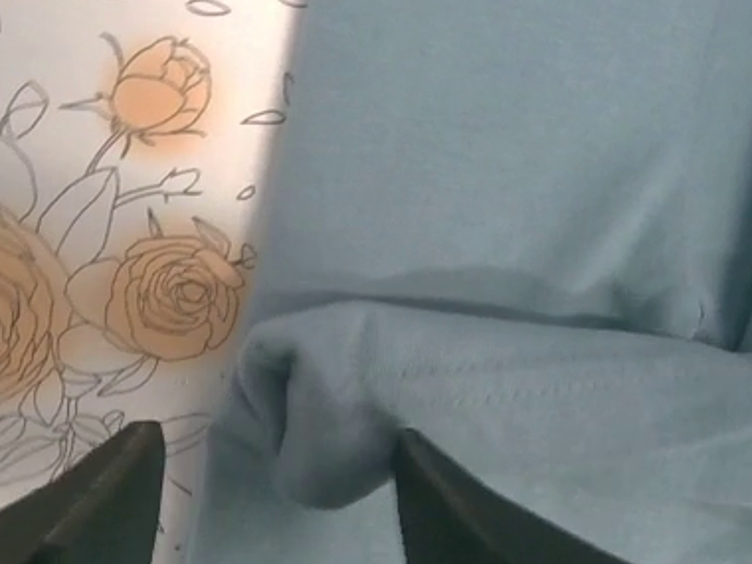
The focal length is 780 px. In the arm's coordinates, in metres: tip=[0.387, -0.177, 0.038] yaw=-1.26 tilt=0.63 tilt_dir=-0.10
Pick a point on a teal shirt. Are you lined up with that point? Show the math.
Teal shirt: at (596, 226)
Where the gripper would land if lowered straight down: (259, 426)
Error right in the picture: about 0.075 m
Error up in the picture: about 0.038 m
Picture right, in the arm's axes = (cos(yaw), sin(yaw)) = (cos(-1.26), sin(-1.26)) = (0.306, -0.952)
Picture up, in the arm's axes = (-sin(yaw), cos(yaw)) = (0.952, 0.306)
Move = error right * picture right + error up * picture up = 0.075 * (0.306, -0.952) + 0.038 * (0.952, 0.306) = (0.059, -0.060) m
New position = tip + move = (0.387, -0.177) + (0.059, -0.060) = (0.446, -0.237) m
Length of the move = sqrt(0.059^2 + (-0.060)^2) = 0.084 m
Lined up (within 0.02 m)? 0.084 >= 0.02, so no
